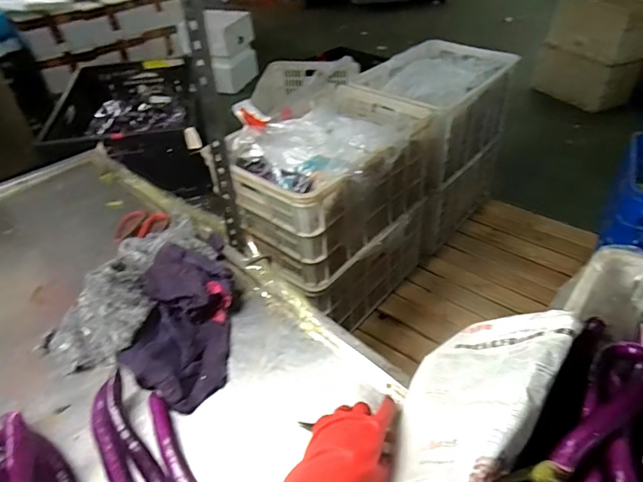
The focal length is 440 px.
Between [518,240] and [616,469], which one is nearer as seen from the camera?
[616,469]

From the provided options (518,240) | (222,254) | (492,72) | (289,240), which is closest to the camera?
(222,254)

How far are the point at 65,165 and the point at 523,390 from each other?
1030mm

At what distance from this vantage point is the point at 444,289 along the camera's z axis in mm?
1628

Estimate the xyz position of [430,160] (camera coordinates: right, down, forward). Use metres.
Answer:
(0.359, -0.263, 1.422)

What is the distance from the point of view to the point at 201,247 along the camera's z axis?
0.77m

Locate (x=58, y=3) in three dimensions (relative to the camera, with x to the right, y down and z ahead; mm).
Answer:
(-1337, -1213, 2376)

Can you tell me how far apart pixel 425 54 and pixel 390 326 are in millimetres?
1069

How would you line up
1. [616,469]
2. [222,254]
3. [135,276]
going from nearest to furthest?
[616,469], [135,276], [222,254]

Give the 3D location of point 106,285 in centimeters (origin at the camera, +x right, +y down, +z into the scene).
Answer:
(-30.1, 6.2, 65.0)

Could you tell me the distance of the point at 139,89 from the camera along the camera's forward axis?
5.064 feet

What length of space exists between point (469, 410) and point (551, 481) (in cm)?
10.1

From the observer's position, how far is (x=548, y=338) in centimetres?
52.3

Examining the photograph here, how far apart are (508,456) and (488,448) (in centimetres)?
2.9

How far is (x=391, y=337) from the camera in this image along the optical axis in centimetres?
146.3

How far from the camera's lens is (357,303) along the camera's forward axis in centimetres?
143.2

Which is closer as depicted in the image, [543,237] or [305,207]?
[305,207]

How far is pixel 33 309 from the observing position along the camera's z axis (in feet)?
2.48

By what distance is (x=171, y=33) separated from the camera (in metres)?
2.61

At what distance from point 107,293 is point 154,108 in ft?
2.87

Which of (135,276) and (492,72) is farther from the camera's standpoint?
(492,72)

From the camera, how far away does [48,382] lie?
0.64m

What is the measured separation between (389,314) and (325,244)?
50.9 centimetres
